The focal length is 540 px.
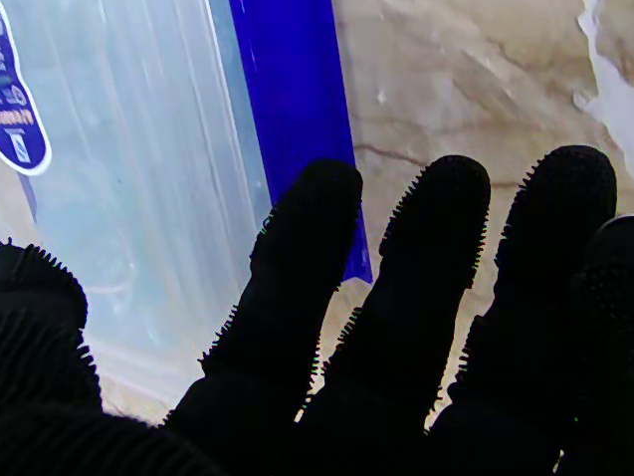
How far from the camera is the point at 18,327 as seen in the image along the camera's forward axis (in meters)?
0.076

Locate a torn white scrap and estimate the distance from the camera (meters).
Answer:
[632,112], 0.129 meters

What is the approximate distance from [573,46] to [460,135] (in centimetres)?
3.8

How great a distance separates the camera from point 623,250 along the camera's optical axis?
7.9cm

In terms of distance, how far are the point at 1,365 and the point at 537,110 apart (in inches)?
5.16

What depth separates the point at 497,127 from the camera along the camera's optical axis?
149mm

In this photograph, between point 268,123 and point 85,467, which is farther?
point 268,123

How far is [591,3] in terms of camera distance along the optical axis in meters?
0.124

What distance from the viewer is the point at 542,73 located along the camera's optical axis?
0.137 meters

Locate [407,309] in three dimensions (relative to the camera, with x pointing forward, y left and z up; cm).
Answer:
(10.1, -1.6, -1.3)

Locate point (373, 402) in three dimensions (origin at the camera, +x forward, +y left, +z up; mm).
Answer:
(94, -10, -28)

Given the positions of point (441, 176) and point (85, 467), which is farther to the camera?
point (441, 176)

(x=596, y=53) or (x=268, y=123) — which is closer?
(x=596, y=53)

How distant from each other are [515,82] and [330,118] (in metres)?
0.056

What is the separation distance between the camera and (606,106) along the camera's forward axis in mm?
132

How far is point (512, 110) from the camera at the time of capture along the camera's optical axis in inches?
5.71

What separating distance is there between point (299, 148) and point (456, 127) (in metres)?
0.049

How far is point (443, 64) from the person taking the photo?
0.150 metres
